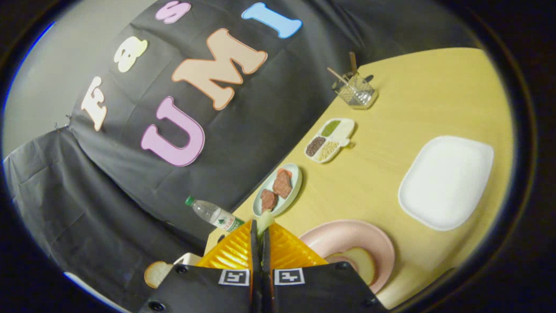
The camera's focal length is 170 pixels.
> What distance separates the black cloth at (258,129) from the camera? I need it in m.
The camera is 0.78 metres from the black cloth at (258,129).
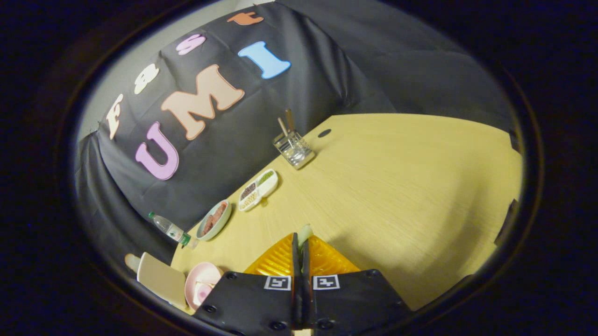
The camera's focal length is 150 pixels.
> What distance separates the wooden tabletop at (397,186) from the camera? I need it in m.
The camera is 0.19 metres from the wooden tabletop at (397,186).
